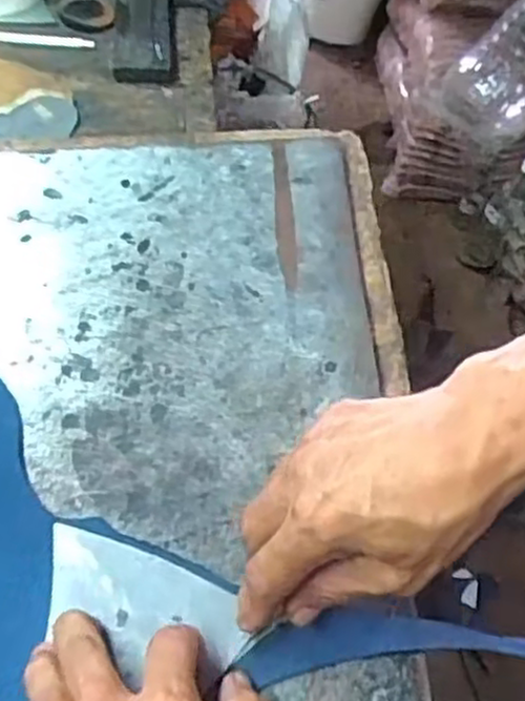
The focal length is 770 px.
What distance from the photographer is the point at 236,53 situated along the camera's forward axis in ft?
3.842

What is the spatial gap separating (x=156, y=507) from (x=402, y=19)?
1.845 metres

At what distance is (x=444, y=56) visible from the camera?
6.018 ft

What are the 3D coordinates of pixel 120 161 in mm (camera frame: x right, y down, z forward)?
(-108, -143, 575)

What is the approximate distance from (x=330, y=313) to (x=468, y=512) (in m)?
0.210

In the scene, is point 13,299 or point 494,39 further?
point 494,39

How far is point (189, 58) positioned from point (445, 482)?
1.754 feet

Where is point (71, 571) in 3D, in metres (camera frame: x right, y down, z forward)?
(-0.099, 0.114, 0.407)

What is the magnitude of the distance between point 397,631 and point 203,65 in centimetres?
52.2

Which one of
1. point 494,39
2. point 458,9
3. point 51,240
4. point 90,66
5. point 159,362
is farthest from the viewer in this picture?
point 458,9

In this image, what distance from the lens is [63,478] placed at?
1.437ft

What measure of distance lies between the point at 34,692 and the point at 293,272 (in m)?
0.289

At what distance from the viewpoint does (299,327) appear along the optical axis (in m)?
0.496

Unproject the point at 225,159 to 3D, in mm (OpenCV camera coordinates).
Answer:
(-28, -145, 575)

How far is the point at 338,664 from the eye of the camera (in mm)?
388

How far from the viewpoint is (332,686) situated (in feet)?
1.259

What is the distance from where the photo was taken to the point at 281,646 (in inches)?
15.34

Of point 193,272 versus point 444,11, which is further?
point 444,11

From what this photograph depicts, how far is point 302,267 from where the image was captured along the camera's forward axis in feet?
1.701

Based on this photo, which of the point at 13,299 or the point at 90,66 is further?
the point at 90,66

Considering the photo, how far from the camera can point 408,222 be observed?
1.841 meters

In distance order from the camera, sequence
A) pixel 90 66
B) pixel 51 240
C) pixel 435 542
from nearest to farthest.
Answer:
pixel 435 542 → pixel 51 240 → pixel 90 66

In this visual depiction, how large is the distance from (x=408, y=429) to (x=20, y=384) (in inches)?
9.92
